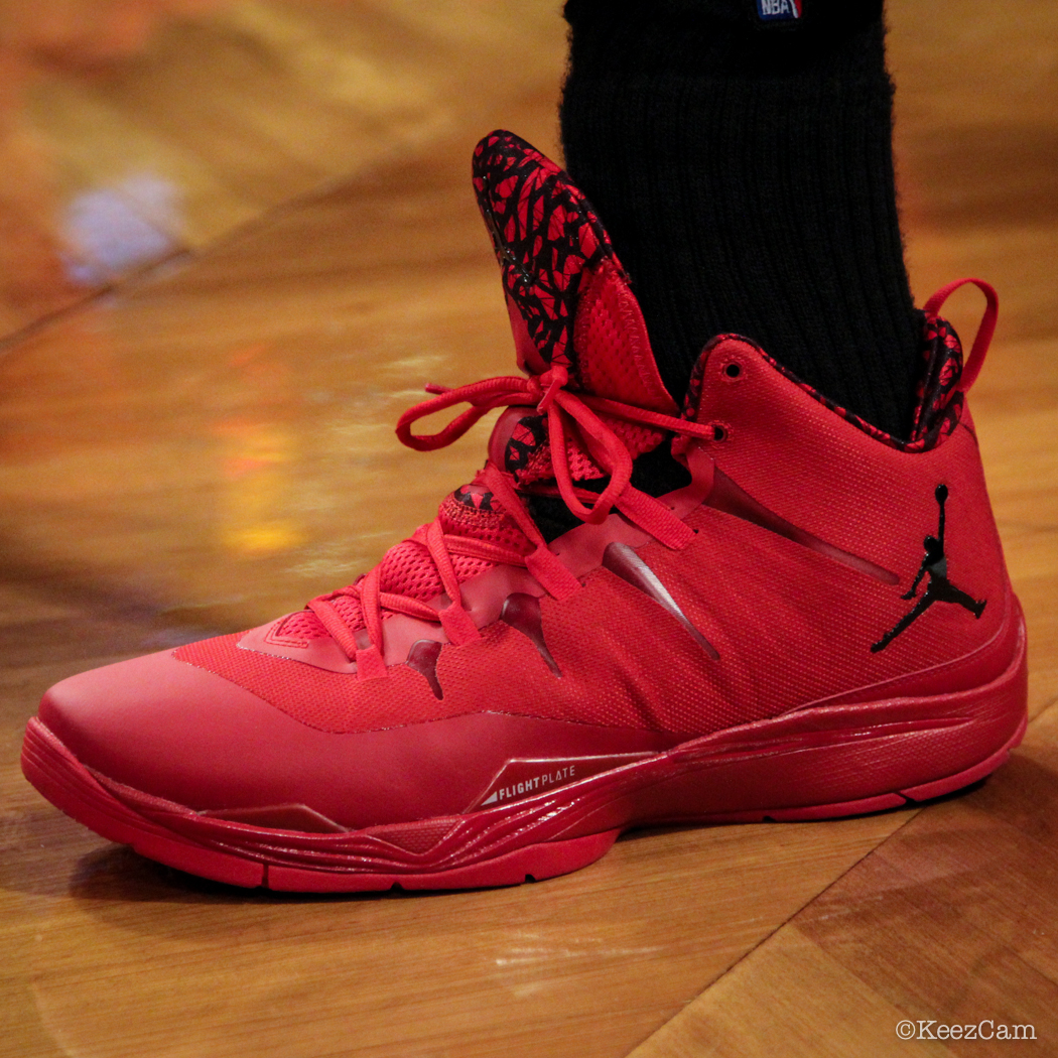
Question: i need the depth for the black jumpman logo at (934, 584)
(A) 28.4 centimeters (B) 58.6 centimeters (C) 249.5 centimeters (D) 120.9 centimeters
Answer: B

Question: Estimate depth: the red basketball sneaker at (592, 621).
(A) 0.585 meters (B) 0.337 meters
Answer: A

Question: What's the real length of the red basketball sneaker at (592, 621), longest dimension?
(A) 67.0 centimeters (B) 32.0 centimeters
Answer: B

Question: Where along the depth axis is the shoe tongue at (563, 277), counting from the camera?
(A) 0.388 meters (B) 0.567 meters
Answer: B

